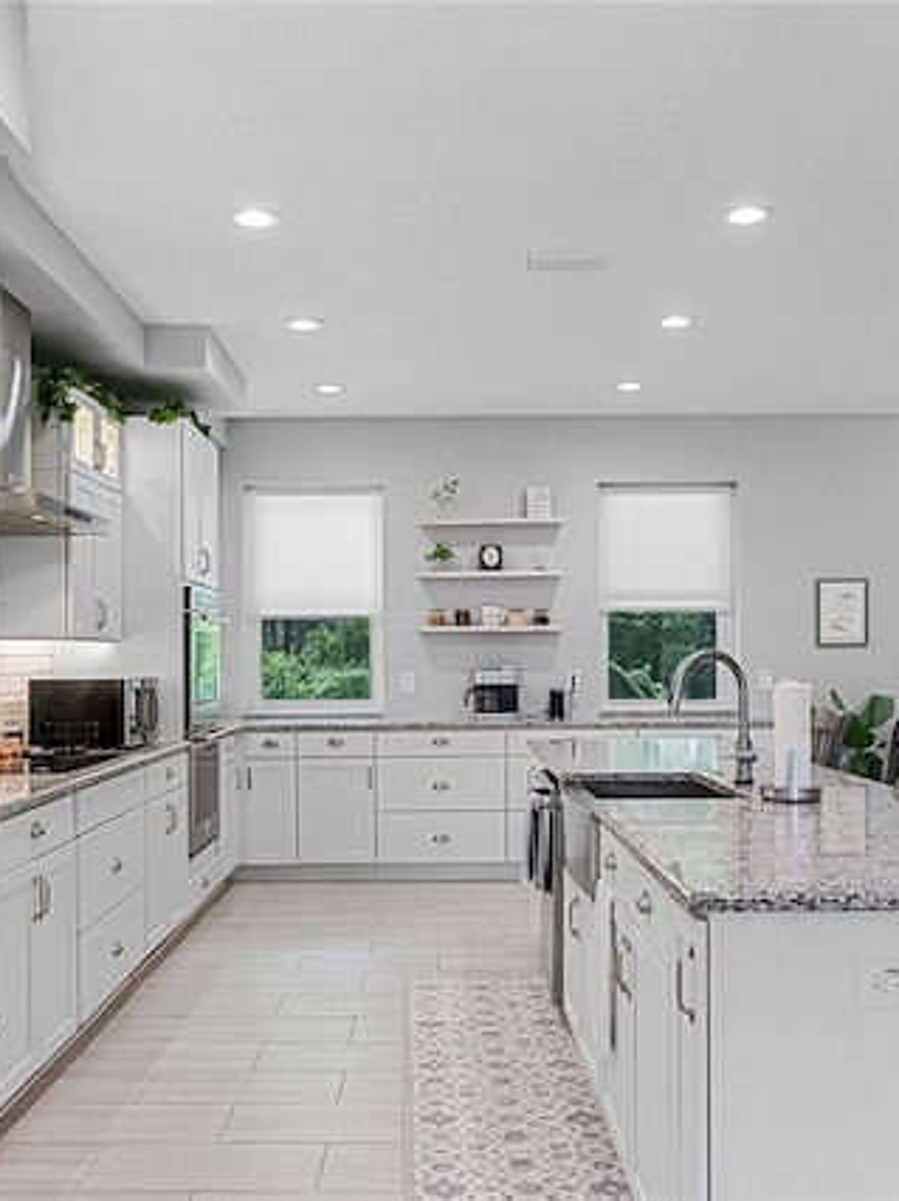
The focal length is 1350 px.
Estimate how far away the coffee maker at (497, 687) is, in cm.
779.3
